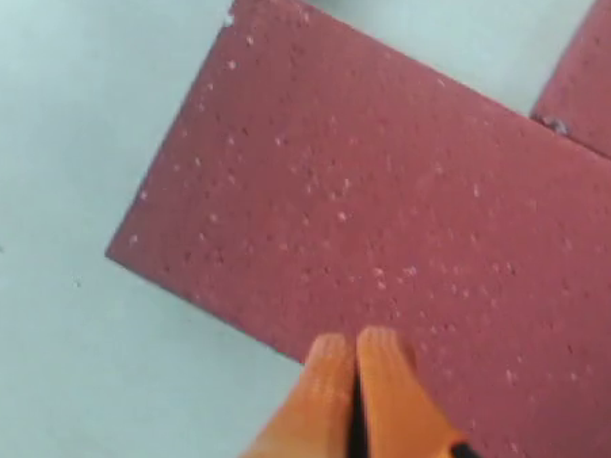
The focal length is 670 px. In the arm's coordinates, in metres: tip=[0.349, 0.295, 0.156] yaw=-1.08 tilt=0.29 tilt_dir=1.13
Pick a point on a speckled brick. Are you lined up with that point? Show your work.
Speckled brick: at (473, 260)
Going straight down, the gripper lands at: (414, 251)
Gap right in the picture ~ 0.021 m
Gap up in the picture ~ -0.002 m
Picture right, in the arm's axes = (cos(yaw), sin(yaw)) = (cos(-1.08), sin(-1.08)) = (0.471, -0.882)
Picture up, in the arm's axes = (-sin(yaw), cos(yaw)) = (0.882, 0.471)
Move = gap right * picture right + gap up * picture up = 0.021 * (0.471, -0.882) + (-0.002) * (0.882, 0.471) = (0.008, -0.019) m
New position = tip + move = (0.349, 0.295) + (0.008, -0.019) = (0.357, 0.276) m
Length of the move = sqrt(0.008**2 + (-0.019)**2) = 0.021 m
Lined up (within 0.02 m)? 0.021 >= 0.02, so no
